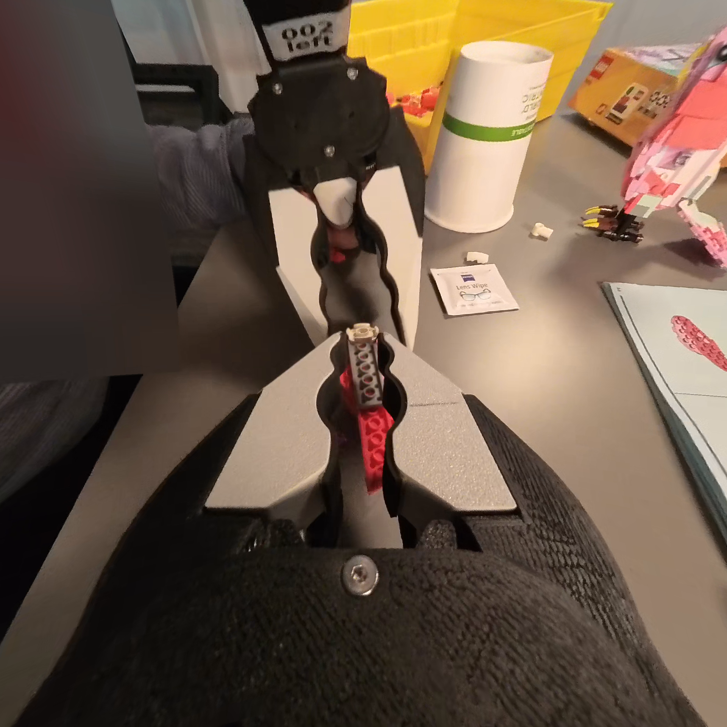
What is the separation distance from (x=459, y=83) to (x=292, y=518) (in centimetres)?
28.9

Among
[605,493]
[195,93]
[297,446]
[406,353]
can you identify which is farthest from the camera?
[195,93]

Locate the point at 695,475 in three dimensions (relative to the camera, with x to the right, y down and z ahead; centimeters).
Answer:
(17.1, 5.8, 15.8)

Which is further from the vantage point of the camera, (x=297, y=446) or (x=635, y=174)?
(x=635, y=174)

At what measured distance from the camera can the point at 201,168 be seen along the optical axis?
0.243 metres

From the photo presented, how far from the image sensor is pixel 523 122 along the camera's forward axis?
0.720ft

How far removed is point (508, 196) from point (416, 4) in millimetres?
351

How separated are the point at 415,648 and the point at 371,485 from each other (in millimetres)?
95

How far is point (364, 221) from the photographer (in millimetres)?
169

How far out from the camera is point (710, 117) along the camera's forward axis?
19.5cm

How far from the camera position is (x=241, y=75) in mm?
2136

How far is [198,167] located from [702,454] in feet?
1.231

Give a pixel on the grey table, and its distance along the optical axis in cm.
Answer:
(511, 373), 19.3 cm

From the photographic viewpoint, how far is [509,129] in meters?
0.220

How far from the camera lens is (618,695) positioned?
3.9 centimetres

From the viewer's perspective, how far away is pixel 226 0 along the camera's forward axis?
73.09 inches

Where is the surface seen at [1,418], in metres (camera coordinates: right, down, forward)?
(-0.244, 0.037, 0.205)

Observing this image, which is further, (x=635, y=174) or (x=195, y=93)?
(x=195, y=93)
